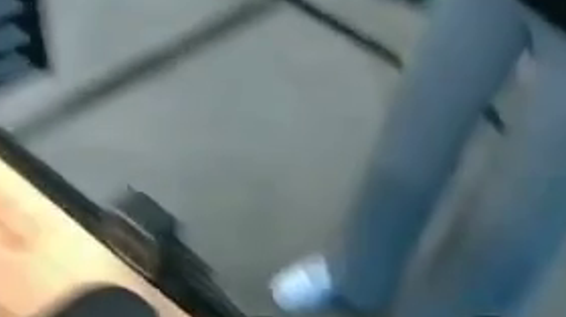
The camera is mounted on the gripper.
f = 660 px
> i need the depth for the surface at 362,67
2.18 m
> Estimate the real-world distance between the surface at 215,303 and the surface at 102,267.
0.09 m
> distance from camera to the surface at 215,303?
0.46 m
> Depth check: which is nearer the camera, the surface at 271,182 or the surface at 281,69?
the surface at 271,182
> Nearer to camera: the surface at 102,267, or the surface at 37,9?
the surface at 102,267
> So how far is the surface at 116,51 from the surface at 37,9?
1.24 m
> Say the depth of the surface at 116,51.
2.05 m
